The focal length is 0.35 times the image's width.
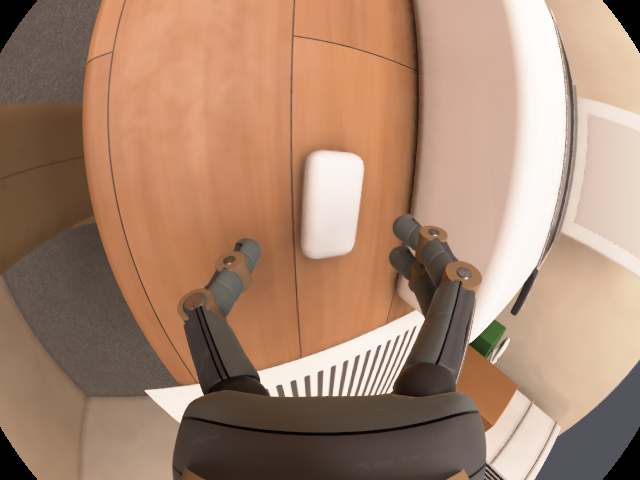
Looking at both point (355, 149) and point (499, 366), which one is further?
point (499, 366)

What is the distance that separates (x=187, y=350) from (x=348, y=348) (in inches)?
8.43

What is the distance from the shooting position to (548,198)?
0.576ft

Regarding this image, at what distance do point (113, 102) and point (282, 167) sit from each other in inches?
5.69

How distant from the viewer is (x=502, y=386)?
437 mm

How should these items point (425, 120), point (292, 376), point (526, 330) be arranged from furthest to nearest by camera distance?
point (526, 330)
point (292, 376)
point (425, 120)

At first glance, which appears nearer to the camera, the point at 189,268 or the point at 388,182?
the point at 189,268

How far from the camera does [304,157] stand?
6.62 inches

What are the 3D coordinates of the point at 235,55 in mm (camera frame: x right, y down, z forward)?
(-60, -131, 113)

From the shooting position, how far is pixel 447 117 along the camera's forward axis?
158 millimetres

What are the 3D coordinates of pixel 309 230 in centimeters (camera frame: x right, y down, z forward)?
(-0.8, -0.7, 17.2)

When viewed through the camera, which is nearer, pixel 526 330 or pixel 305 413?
pixel 305 413

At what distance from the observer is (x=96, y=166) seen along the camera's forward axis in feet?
0.316

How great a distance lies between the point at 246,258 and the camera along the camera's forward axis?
0.343 feet

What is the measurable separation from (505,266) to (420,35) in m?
0.240

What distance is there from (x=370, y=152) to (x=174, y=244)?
7.30 inches

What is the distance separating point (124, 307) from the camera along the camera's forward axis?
759 millimetres

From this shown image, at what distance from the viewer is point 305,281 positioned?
0.216 meters

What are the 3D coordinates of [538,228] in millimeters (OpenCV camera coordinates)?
(267, -14, 179)

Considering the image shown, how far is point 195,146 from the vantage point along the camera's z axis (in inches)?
5.09

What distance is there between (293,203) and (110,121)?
0.532 ft

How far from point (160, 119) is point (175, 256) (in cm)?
10.4

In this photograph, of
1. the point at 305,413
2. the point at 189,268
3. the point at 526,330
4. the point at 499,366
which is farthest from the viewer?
the point at 499,366
